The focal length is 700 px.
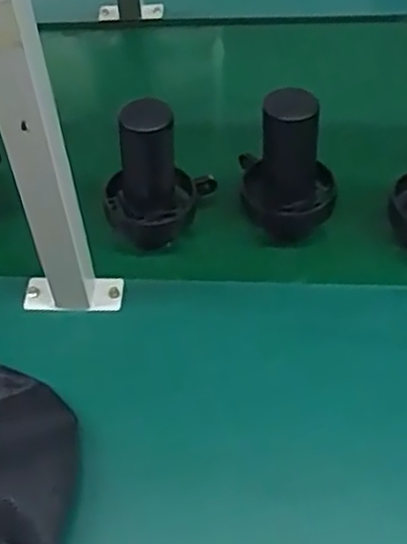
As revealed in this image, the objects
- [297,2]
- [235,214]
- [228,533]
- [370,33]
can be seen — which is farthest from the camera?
[297,2]

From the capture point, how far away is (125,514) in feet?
1.982

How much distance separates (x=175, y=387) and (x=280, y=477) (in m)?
0.118

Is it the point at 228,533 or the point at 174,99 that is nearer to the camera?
the point at 228,533

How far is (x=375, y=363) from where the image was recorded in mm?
689

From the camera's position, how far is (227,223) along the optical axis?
2.700ft

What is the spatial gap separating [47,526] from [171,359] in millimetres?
188

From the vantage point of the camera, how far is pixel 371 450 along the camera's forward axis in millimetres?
650

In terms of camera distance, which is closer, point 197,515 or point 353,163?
point 197,515

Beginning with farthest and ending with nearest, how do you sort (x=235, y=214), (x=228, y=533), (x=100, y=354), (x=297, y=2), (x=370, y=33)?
(x=297, y=2) → (x=370, y=33) → (x=235, y=214) → (x=100, y=354) → (x=228, y=533)

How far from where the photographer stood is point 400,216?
0.749 m

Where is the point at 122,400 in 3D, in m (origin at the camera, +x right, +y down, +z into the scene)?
(-0.074, 0.115, 0.660)

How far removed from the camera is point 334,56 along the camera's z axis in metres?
1.119

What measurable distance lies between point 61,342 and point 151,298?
0.328 feet

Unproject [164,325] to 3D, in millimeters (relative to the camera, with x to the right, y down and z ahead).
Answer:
(-39, 51, 702)

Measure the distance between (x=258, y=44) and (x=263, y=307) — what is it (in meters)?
0.569

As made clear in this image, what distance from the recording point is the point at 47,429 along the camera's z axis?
607mm

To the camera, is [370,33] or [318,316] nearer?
[318,316]

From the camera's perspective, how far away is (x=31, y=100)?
0.509m

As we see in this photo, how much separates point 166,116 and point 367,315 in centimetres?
27.6

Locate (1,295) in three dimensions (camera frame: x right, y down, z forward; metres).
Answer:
(-0.212, 0.024, 0.732)

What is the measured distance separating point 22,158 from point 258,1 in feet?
2.634

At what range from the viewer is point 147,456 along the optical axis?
636mm
